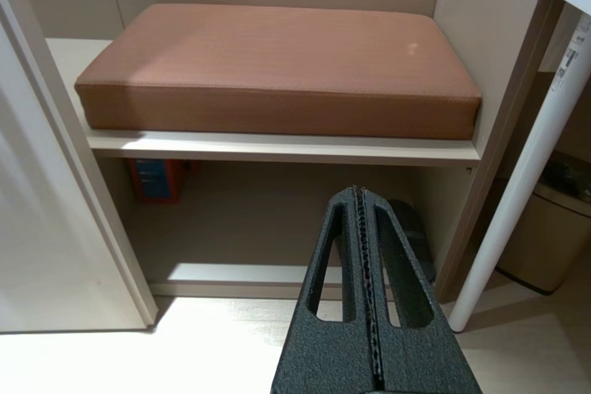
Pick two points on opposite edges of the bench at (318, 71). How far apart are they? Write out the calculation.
True size ≈ 68.3 cm
Opposite edges: (88, 65), (469, 76)
Size in the image = sqrt((469 - 88)^2 + (76 - 65)^2) = 381 px
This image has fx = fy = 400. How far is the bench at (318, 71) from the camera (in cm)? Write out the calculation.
Depth = focal length * true size / size in the image = 400 * 68.3 / 381 = 71.7 cm
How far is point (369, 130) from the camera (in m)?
0.718
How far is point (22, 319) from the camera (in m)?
0.852
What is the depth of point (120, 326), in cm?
89.5
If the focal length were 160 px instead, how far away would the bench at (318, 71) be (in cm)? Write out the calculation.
Depth = focal length * true size / size in the image = 160 * 68.3 / 381 = 28.7 cm
